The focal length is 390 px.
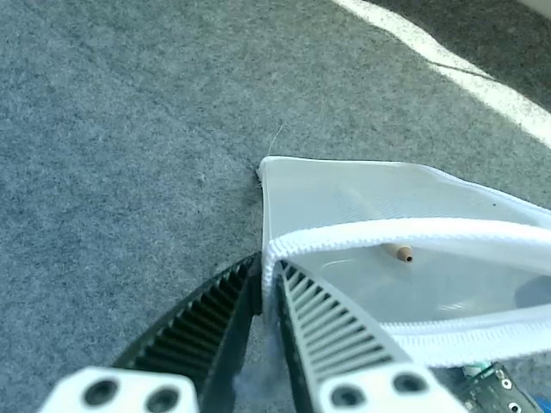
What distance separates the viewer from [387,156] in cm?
33.2

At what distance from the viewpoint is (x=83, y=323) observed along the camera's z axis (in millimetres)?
281

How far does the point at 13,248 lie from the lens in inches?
11.48

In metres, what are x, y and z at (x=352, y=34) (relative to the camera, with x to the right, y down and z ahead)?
(0.072, -0.162, 0.365)

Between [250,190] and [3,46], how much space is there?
0.25 m

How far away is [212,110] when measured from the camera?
33.4 centimetres

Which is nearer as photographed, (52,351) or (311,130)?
(52,351)

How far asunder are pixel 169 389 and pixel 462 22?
16.61 inches

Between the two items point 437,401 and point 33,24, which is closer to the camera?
point 437,401

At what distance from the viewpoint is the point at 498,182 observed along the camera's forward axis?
33.2cm

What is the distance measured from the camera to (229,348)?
3.83 inches

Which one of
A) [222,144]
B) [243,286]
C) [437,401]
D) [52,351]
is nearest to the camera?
[437,401]

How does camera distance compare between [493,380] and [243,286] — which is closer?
[243,286]

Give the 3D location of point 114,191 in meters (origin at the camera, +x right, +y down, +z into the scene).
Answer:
(-0.128, -0.013, 0.308)

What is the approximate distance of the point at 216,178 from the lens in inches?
12.47

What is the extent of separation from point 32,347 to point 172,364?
24.9 cm

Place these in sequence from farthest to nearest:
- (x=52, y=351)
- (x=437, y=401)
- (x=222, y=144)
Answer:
(x=222, y=144) → (x=52, y=351) → (x=437, y=401)

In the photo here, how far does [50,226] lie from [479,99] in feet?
1.24

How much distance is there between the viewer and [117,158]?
1.036ft

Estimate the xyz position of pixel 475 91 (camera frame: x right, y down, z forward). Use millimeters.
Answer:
(183, -106, 357)

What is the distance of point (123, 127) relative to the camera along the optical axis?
32.3cm

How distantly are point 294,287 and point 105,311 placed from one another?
21.6 centimetres

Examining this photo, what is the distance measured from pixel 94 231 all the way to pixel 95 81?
0.433ft
